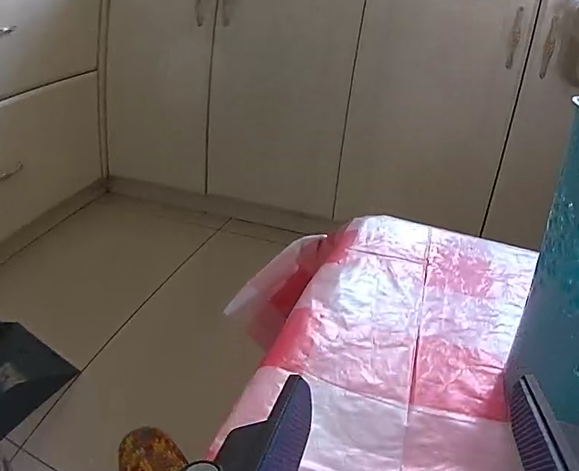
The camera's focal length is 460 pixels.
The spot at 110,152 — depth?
Close to 1355 millimeters.

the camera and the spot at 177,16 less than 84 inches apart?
Yes

